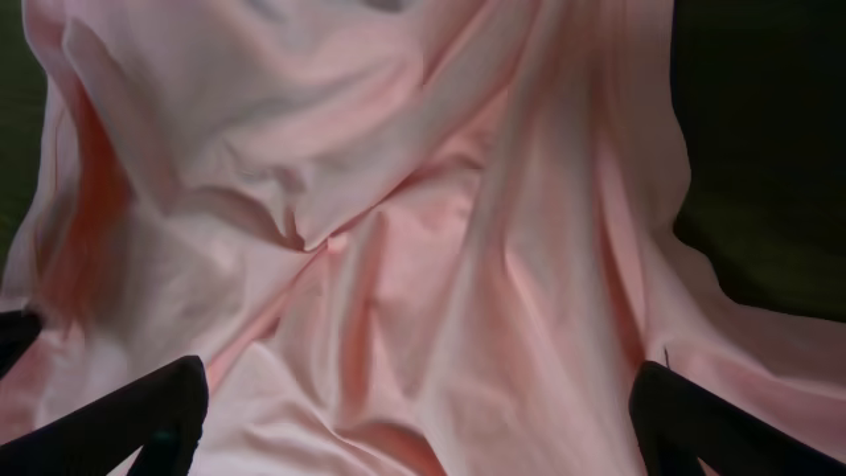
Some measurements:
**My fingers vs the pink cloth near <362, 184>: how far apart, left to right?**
26 millimeters left.

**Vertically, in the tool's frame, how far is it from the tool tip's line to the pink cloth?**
12 millimeters up.

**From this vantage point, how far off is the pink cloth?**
193 millimeters.

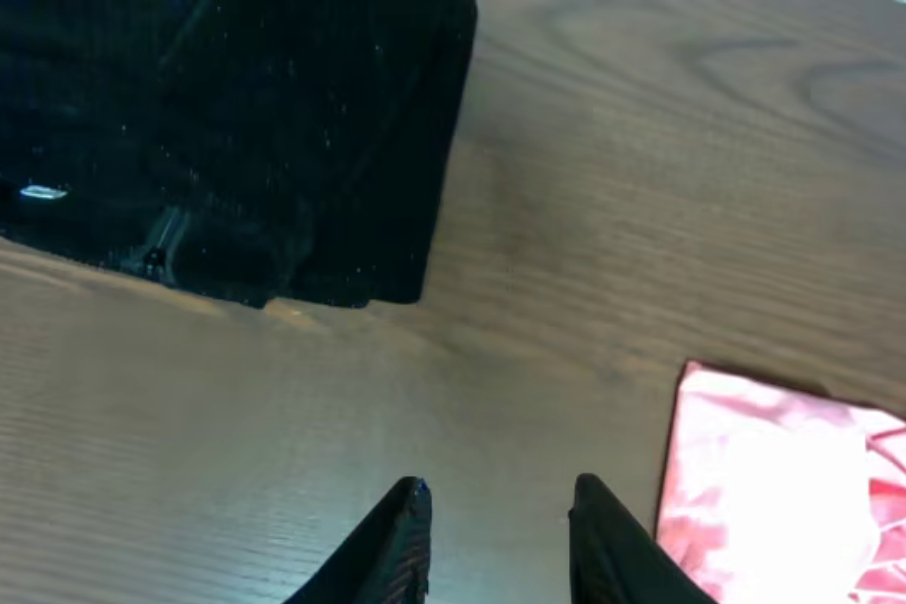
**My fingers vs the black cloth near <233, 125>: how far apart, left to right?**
137 millimeters left.

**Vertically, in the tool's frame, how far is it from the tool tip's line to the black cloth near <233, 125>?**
30 millimeters up.

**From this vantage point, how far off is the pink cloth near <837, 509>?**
320 millimeters.

